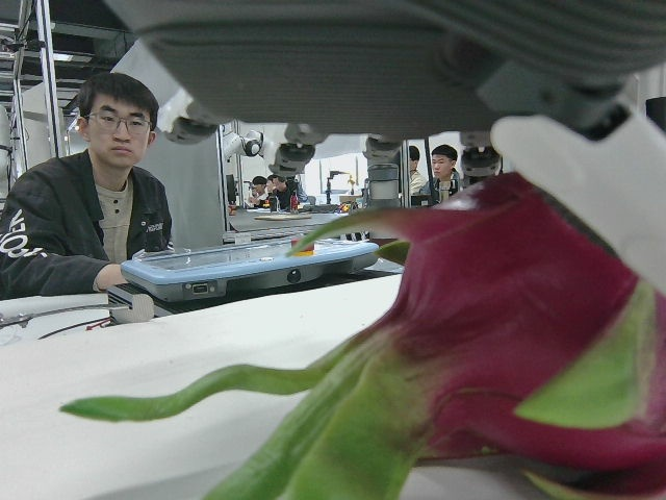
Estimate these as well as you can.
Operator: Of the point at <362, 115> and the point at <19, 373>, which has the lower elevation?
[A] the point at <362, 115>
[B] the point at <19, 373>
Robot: B
